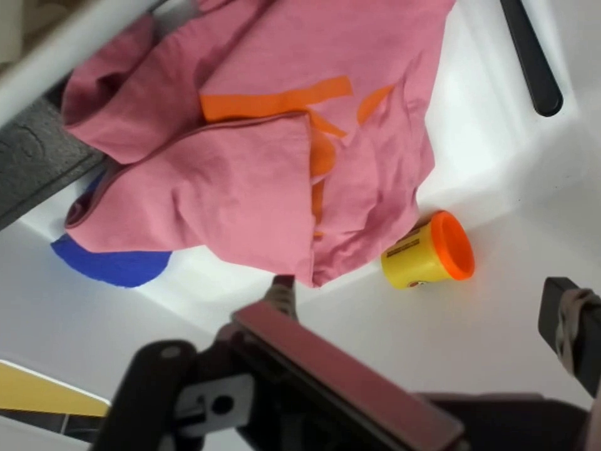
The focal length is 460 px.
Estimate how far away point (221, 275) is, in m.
0.387
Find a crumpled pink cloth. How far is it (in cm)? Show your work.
Pixel: (231, 194)
Endpoints: (86, 143), (430, 143)
Size in pixels = 430 - 86 = 344 px
Actual size ≈ 18.9 cm
Depth = focal length · actual size / size in pixels = 460 · 18.9 / 344 = 25.3 cm
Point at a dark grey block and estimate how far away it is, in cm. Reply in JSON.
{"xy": [6, 172], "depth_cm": 25.5}
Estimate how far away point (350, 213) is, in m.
0.320
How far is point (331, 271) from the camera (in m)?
0.355
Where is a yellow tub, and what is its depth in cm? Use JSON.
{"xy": [414, 262], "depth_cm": 33.2}
